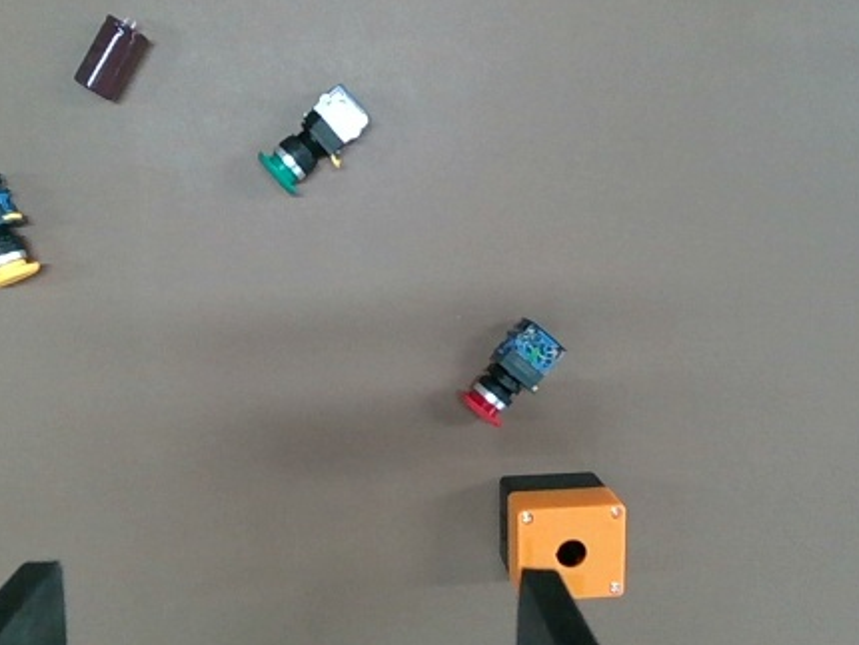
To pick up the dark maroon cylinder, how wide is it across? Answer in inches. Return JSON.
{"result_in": 1.3}
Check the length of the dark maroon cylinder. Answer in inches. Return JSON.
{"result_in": 2.0}
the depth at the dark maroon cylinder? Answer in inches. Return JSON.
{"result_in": 20.6}
